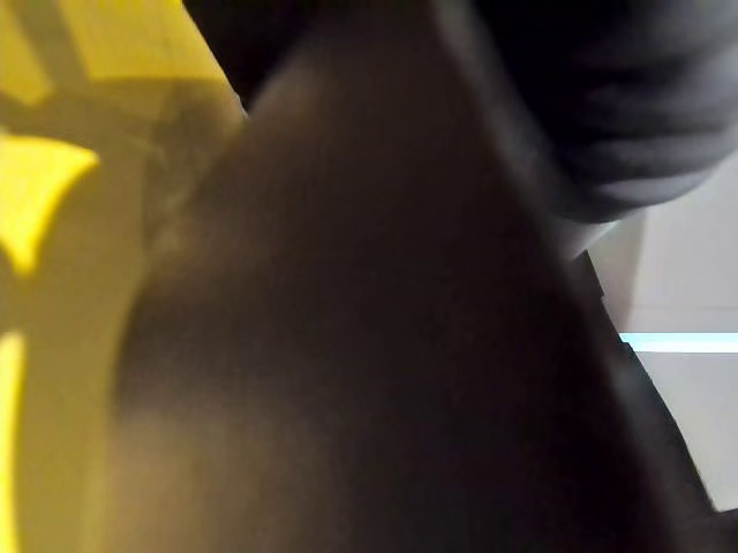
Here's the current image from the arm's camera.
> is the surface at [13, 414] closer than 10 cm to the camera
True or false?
True.
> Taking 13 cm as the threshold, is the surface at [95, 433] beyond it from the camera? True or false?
False.
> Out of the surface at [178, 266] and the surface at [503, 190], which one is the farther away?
The surface at [178, 266].
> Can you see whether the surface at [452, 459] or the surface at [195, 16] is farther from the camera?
The surface at [195, 16].
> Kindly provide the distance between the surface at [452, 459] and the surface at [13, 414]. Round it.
7 cm.
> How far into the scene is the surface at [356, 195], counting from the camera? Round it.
5 cm.
